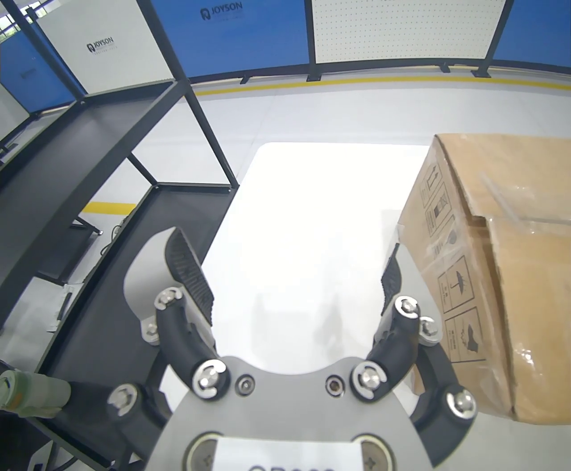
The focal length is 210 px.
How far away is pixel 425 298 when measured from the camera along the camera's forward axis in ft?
0.303

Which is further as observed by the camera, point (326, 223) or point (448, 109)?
point (448, 109)

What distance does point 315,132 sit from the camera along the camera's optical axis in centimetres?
157.7

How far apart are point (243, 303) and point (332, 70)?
2.452 metres

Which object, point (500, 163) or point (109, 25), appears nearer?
point (500, 163)

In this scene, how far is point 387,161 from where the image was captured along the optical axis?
0.430 meters

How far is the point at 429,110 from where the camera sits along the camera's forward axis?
1539 mm

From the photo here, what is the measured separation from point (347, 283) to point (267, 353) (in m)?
0.144

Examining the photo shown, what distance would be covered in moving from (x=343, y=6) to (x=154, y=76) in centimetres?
203.2

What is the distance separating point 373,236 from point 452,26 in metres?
2.397

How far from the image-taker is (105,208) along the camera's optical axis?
141.9 cm

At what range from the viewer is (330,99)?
5.914ft

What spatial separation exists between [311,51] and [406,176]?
7.197 ft

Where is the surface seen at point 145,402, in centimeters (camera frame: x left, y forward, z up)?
(4.6, 6.4, -5.3)

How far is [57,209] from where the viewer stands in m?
0.277

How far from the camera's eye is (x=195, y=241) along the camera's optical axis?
66.8cm

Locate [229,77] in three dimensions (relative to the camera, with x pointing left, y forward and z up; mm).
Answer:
(639, 2209, 1690)

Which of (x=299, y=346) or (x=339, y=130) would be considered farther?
(x=339, y=130)

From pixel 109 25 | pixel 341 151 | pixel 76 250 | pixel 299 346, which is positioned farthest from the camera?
pixel 109 25

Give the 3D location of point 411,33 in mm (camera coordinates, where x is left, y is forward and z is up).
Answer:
(-1022, 1643, 1703)

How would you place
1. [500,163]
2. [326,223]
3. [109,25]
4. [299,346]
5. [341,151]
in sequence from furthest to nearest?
[109,25] > [341,151] > [326,223] > [299,346] > [500,163]

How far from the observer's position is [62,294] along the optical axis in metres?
1.080

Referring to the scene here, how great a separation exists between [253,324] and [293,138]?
5.008ft
